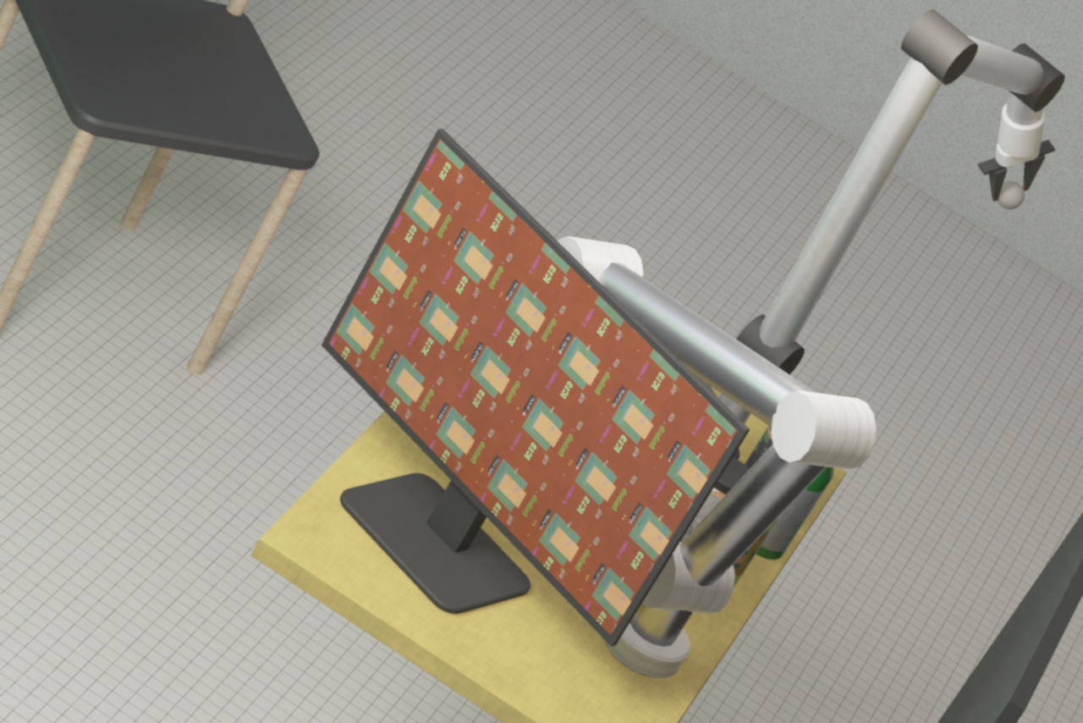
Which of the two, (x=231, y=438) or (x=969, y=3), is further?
(x=969, y=3)

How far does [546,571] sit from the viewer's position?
4505 mm

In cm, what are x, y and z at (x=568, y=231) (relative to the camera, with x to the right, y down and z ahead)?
(5.1, -24.6, 720.7)

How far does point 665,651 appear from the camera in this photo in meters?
4.600

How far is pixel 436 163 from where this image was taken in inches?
178.26

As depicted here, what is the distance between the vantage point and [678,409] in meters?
4.347

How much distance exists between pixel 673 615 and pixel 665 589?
1.99 inches

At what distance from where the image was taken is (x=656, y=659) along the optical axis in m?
4.586

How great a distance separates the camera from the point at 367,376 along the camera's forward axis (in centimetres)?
464.3

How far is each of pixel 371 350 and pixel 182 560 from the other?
1.280 metres

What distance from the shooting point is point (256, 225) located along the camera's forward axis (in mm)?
6704

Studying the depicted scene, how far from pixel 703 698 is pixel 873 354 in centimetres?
138.0

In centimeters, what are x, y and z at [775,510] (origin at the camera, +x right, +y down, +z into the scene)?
(27.4, 17.5, 445.3)

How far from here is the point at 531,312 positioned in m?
4.465

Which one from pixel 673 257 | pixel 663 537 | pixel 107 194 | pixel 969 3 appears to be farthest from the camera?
pixel 969 3

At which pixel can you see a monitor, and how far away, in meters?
[520, 407], 4.495 meters

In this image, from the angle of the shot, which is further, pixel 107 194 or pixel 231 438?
pixel 107 194

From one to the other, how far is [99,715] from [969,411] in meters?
2.461
